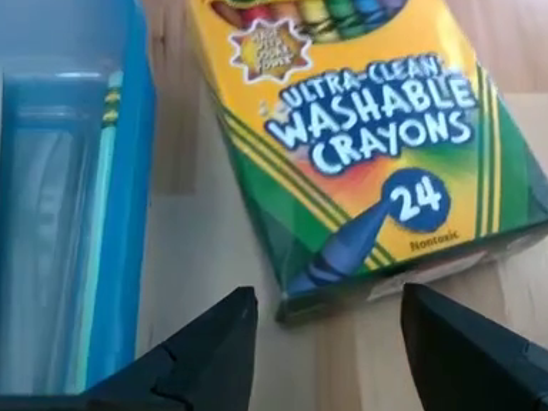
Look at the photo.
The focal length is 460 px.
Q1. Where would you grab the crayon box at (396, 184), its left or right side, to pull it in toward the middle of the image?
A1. left

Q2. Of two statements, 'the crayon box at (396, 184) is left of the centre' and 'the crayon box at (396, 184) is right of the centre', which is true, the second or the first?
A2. the second

